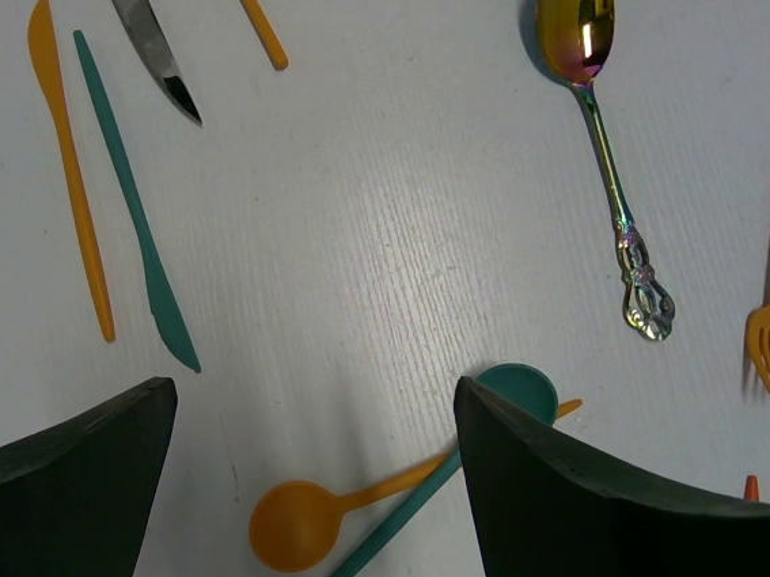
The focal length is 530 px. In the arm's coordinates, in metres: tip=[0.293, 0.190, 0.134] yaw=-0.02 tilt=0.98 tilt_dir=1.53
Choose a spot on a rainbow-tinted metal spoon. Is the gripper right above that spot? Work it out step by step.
Rainbow-tinted metal spoon: at (575, 27)
Spot straight below the gripper: (316, 389)
Gap right in the image ≈ 0.126 m
Gap up in the image ≈ 0.181 m
Image right, in the arm's axes = (cos(yaw), sin(yaw)) = (cos(-0.02), sin(-0.02)) = (1.000, -0.020)
Image up, in the arm's axes = (-sin(yaw), cos(yaw)) = (0.020, 1.000)
Move = gap right · image right + gap up · image up = 0.126 · (1.000, -0.020) + 0.181 · (0.020, 1.000) = (0.130, 0.178) m
Target = tip + move = (0.293, 0.190) + (0.130, 0.178) = (0.423, 0.368) m
Distance to move = √(0.130² + 0.178²) = 0.220 m
Lined up (within 0.02 m)? 0.220 ≥ 0.02, so no
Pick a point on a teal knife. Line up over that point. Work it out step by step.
Teal knife: at (162, 299)
Spot straight below the gripper: (316, 389)
Gap right in the image ≈ -0.080 m
Gap up in the image ≈ 0.044 m
Image right, in the arm's axes = (cos(yaw), sin(yaw)) = (cos(-0.02), sin(-0.02)) = (1.000, -0.020)
Image up, in the arm's axes = (-sin(yaw), cos(yaw)) = (0.020, 1.000)
Move = gap right · image right + gap up · image up = -0.080 · (1.000, -0.020) + 0.044 · (0.020, 1.000) = (-0.079, 0.046) m
Target = tip + move = (0.293, 0.190) + (-0.079, 0.046) = (0.214, 0.236) m
Distance to move = √((-0.079)² + 0.046²) = 0.091 m
Lined up before the move (within 0.02 m)? 0.091 ≥ 0.02, so no
